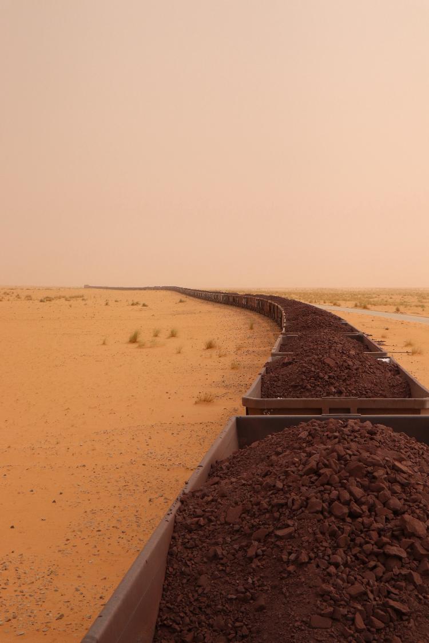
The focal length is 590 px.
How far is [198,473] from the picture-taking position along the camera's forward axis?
408 cm

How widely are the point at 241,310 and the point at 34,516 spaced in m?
34.1

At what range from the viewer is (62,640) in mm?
3369

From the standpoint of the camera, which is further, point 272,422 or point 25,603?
point 272,422

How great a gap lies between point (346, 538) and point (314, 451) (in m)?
0.98

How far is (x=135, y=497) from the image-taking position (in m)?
5.59

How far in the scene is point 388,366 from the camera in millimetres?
8906

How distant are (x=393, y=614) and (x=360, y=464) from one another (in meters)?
1.05

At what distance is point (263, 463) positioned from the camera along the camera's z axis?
4246mm

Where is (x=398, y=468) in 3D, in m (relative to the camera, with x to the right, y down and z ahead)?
(1.15, 0.92, 3.72)

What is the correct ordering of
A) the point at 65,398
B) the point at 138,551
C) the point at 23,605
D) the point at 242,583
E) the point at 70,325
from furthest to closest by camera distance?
the point at 70,325
the point at 65,398
the point at 138,551
the point at 23,605
the point at 242,583

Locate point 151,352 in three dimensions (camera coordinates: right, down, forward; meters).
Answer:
(-1.77, 0.89, 16.75)

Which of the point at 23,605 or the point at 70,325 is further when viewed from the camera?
the point at 70,325

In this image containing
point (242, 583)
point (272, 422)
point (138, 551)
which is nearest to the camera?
point (242, 583)

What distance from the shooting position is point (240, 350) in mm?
16453

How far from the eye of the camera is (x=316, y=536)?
3.16m

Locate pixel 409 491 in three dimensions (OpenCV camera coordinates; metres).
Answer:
(1.15, 1.00, 3.49)

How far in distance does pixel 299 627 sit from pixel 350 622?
23cm

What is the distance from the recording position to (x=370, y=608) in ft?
8.96

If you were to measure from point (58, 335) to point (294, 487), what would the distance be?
1948 cm

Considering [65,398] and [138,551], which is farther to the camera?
[65,398]

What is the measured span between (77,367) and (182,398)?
483 cm

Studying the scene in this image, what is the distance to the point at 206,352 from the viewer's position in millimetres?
16438
